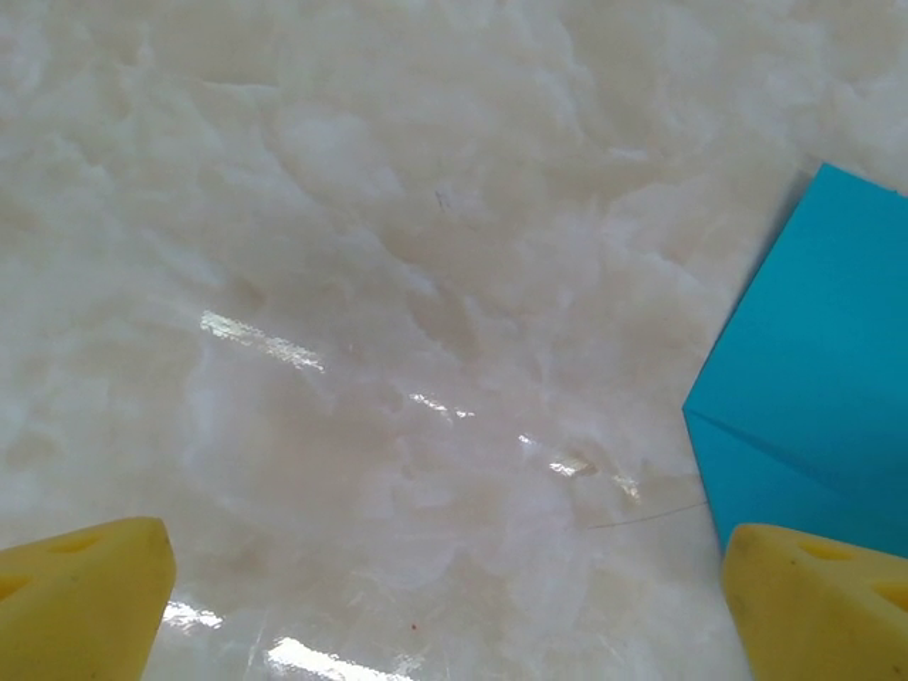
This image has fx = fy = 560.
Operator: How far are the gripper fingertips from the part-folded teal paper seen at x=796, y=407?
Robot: About 6.5 inches
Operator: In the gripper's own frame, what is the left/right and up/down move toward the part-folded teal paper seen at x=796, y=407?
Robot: 4.9 inches right, then 1.4 inches down
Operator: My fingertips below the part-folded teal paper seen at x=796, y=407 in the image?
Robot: Yes
